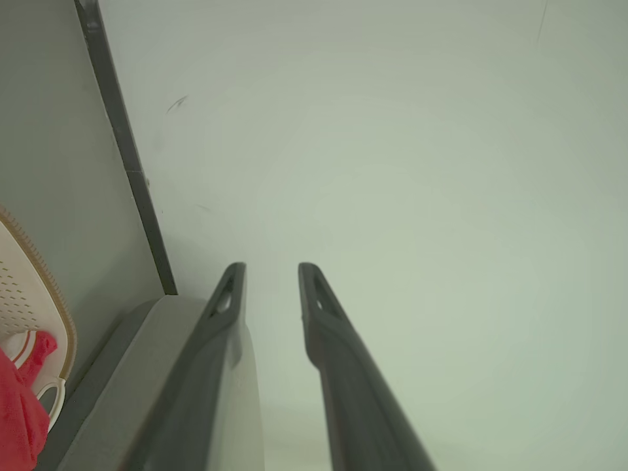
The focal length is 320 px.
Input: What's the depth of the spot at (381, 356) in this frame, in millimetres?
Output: Looks like 933 mm.
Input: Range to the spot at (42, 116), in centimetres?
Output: Approximately 54.0 cm.
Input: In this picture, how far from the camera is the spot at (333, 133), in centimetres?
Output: Looks like 72.5 cm.
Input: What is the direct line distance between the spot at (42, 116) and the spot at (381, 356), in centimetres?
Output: I get 99.8 cm.
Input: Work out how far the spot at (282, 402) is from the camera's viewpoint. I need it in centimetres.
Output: About 114.6 cm from the camera.
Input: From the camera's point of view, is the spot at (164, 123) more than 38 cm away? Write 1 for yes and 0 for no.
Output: 1
